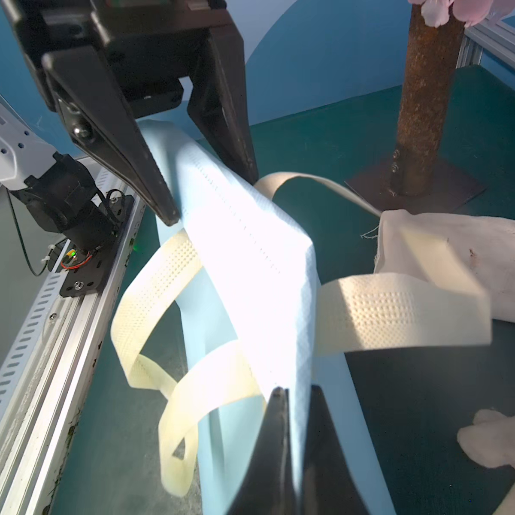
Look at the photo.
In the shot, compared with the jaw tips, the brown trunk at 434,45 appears higher.
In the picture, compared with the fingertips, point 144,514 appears lower.
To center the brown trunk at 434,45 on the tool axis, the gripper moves 14 centimeters to the right and 12 centimeters up.
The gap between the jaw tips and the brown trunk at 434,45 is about 33 centimeters.
